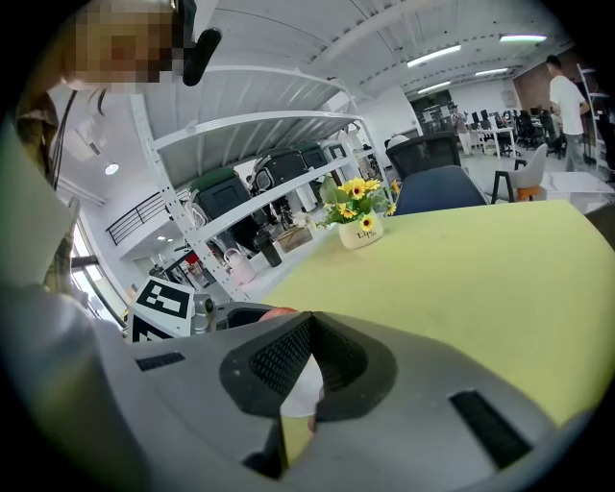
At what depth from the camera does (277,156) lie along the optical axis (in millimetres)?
782

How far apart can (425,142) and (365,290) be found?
1.01 meters

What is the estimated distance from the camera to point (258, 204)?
63.4 cm

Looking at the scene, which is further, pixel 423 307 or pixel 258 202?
pixel 258 202

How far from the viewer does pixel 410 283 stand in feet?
0.72

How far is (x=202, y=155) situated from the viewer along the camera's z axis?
65.8 centimetres

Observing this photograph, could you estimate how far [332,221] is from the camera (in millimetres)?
414

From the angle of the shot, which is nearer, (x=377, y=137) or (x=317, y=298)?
(x=317, y=298)

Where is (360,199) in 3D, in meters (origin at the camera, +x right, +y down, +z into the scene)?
(0.119, -0.104, 0.337)

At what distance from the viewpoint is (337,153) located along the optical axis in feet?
4.15

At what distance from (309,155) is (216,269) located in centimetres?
97.7

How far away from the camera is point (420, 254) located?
0.26 metres

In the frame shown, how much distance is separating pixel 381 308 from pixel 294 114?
1.11 m

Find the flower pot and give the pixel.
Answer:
(361, 233)

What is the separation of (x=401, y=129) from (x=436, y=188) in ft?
16.62

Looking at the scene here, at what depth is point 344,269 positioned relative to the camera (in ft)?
1.12

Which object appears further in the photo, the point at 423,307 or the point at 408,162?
the point at 408,162

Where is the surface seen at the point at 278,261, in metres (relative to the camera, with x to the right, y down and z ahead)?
(-0.191, 0.111, 0.802)
